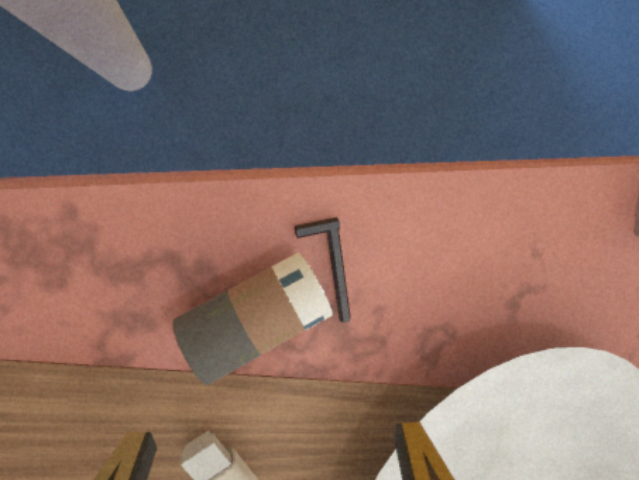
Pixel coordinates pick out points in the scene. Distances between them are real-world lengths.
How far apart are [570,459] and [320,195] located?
8.00 inches

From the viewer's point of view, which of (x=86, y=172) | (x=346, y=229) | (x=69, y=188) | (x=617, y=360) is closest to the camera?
(x=69, y=188)

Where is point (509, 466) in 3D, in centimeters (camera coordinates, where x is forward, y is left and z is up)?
(21.3, -9.8, -11.7)

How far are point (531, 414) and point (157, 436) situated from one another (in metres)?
0.177

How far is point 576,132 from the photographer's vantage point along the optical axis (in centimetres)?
115.8

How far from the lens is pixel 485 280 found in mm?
189

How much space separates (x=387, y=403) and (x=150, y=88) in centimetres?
84.9

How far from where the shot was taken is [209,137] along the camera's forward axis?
900mm

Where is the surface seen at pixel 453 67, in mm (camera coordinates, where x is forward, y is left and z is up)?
(1019, -323, 416)

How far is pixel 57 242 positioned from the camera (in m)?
0.138

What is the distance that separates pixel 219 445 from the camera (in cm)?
16.0

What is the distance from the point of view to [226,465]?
6.27 inches

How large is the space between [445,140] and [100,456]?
1037mm

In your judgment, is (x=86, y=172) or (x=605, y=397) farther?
(x=86, y=172)

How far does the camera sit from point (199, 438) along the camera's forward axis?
6.39 inches

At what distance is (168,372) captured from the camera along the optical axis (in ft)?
0.514

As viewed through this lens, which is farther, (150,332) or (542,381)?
(542,381)
